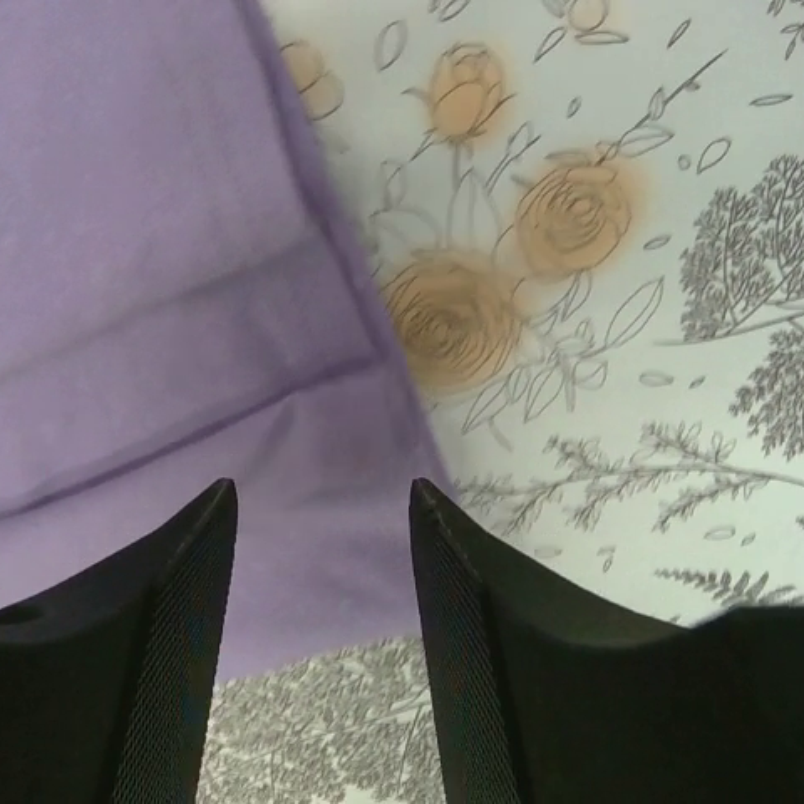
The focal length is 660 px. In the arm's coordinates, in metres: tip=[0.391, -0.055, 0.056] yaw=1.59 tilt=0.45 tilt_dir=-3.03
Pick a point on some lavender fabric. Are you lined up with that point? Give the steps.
Lavender fabric: at (82, 300)
Going straight down, the gripper lands at: (329, 419)
Error right in the image ≈ -0.064 m
Error up in the image ≈ 0.034 m
Image right, in the arm's axes = (cos(yaw), sin(yaw)) = (cos(1.59), sin(1.59)) = (-0.019, 1.000)
Image up, in the arm's axes = (-sin(yaw), cos(yaw)) = (-1.000, -0.019)
Move = error right × image right + error up × image up = -0.064 × (-0.019, 1.000) + 0.034 × (-1.000, -0.019) = (-0.033, -0.065) m
Target = tip + move = (0.391, -0.055) + (-0.033, -0.065) = (0.358, -0.120) m
Length of the move = √((-0.033)² + (-0.065)²) = 0.073 m
Lined up (within 0.02 m)? 0.073 ≥ 0.02, so no
